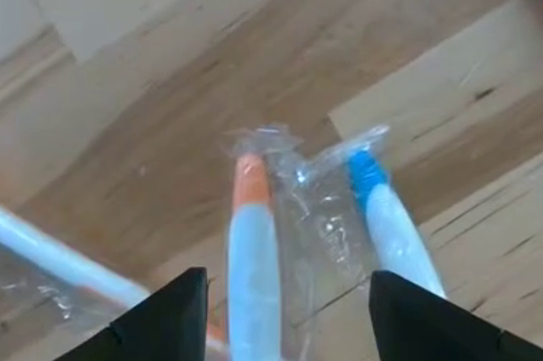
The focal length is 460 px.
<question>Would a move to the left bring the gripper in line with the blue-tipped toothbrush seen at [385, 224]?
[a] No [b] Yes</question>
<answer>a</answer>
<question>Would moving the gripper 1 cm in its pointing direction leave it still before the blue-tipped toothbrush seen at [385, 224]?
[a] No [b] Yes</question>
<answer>b</answer>
